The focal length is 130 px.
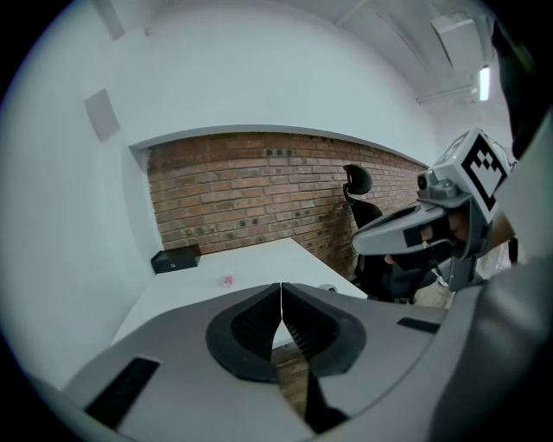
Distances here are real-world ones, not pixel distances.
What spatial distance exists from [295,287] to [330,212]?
94.9cm

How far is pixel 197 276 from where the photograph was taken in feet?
1.639

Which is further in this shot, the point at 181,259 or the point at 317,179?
the point at 317,179

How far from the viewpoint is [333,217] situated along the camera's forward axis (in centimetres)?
97.9

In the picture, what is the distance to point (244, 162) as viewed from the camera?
703 mm

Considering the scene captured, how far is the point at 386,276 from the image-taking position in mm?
615

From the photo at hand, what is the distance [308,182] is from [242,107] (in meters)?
0.591

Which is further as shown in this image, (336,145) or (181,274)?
(336,145)

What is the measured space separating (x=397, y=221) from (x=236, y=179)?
0.736 meters

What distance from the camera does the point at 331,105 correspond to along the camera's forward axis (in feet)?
2.149

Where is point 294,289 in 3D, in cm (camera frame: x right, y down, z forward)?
(1.3, 5.6, 9.6)

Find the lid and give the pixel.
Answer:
(327,287)

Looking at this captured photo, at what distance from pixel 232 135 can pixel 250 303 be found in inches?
32.44

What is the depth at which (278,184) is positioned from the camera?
792mm

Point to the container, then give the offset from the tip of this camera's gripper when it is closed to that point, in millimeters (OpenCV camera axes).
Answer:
(228, 280), offset (-183, 164, 314)

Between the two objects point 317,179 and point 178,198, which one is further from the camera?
point 317,179

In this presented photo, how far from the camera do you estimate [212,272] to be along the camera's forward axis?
21.02 inches

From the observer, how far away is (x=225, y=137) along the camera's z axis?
0.639 metres

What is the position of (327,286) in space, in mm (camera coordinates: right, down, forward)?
(165, 223, 397)
